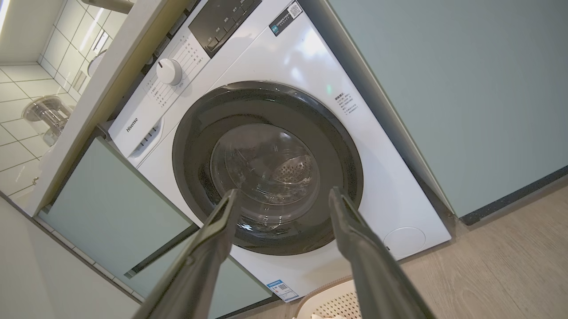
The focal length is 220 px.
**Of the spot at (x=68, y=278) and the door at (x=266, y=106), which has the smaller depth?**
The door at (x=266, y=106), by the look of it.

**Of the two, the spot at (x=386, y=73) and the spot at (x=238, y=307), which one is farther back?**
My answer is the spot at (x=238, y=307).

**quick q: the countertop at (x=129, y=57) farther from cam than the spot at (x=259, y=214)? Answer yes or no.**
no

**depth from camera for the spot at (x=384, y=15)
Roughly is fine.**
The spot at (x=384, y=15) sits about 39cm away.

